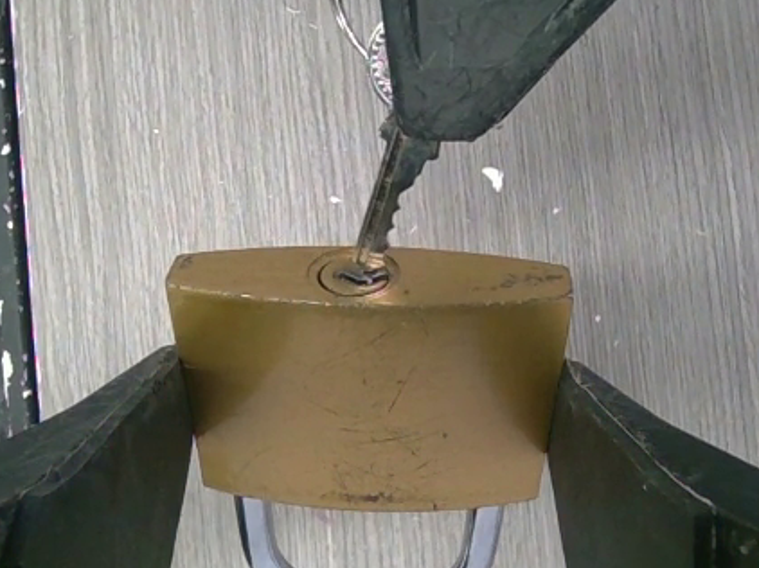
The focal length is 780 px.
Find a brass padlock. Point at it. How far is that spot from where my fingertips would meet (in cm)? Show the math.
Where the fingertips would meet: pixel (371, 374), depth ≈ 14.9 cm
Brass padlock: pixel (375, 387), depth ≈ 13.1 cm
Forward = object depth − fingertip depth = 13.1 − 14.9 = -1.8 cm
Right of the fingertips ≈ 0.1 cm
Down from the fingertips ≈ 0.0 cm
Distance = √(forward² + right² + down²) = √((-1.8)² + 0.1² + 0.0²) = 1.8 cm
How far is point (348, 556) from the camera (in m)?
0.31
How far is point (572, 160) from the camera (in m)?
0.30
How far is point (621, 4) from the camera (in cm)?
30.3
